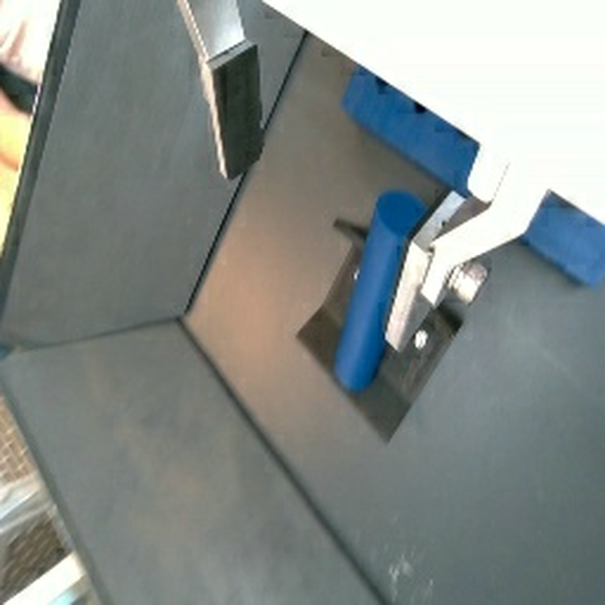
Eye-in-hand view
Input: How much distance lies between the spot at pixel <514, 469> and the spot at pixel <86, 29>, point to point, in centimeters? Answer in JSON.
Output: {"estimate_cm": 52.0}
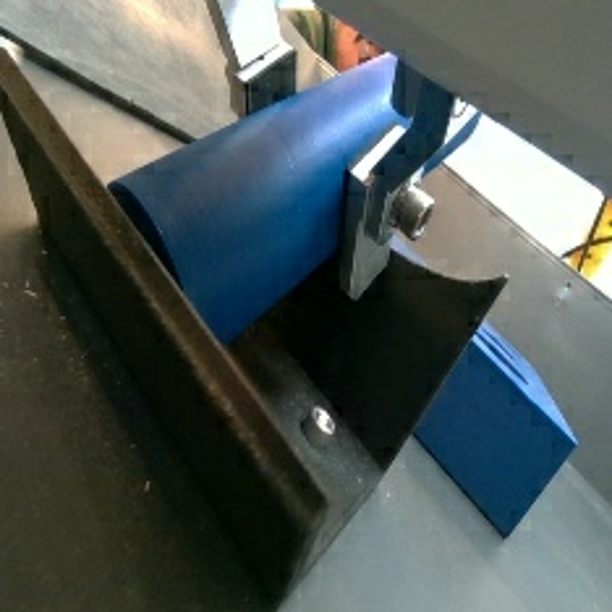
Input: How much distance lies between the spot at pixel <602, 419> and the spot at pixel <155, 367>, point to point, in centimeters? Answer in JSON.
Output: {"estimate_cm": 54.7}
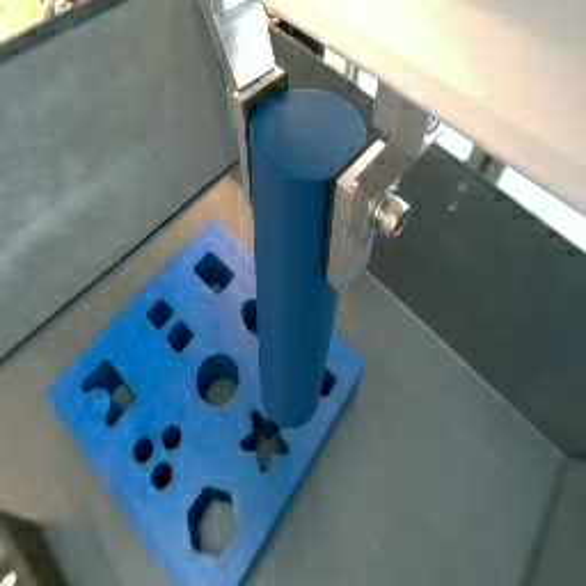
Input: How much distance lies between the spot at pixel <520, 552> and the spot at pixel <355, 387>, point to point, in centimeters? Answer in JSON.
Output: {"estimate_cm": 19.6}
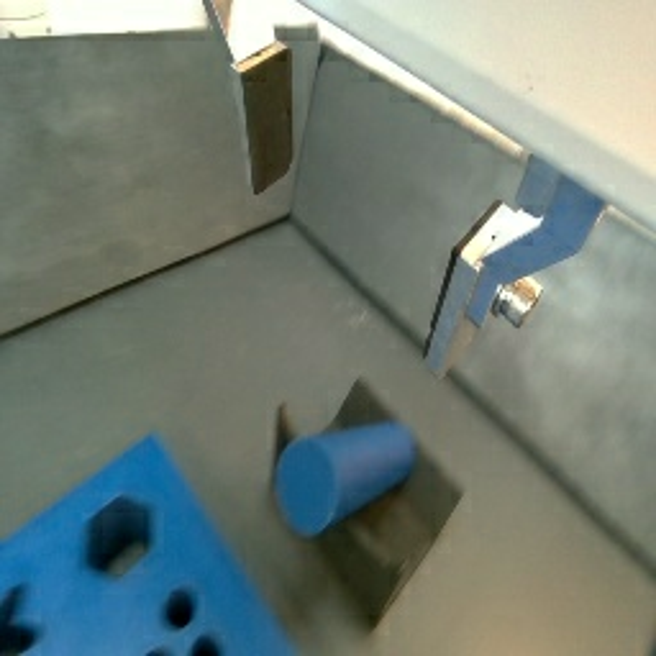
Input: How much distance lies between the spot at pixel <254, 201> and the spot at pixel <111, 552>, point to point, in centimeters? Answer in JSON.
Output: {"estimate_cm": 37.8}
